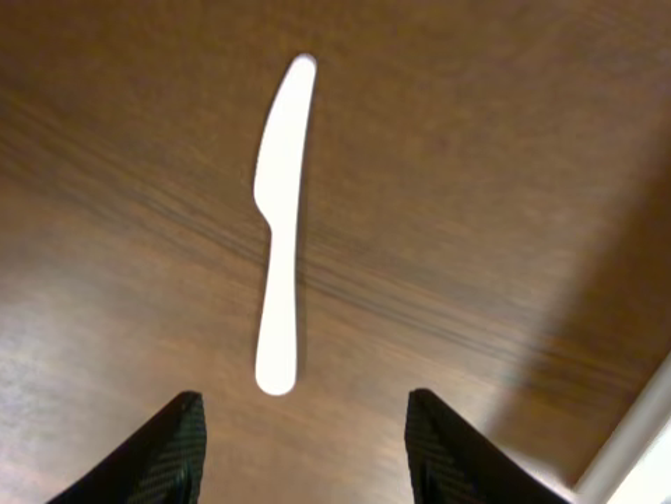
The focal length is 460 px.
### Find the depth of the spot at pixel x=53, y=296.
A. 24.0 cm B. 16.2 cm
A. 24.0 cm

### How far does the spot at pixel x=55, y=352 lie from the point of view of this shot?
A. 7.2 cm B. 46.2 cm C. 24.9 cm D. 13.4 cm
C. 24.9 cm

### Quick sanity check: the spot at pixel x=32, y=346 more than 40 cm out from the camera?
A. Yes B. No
B. No

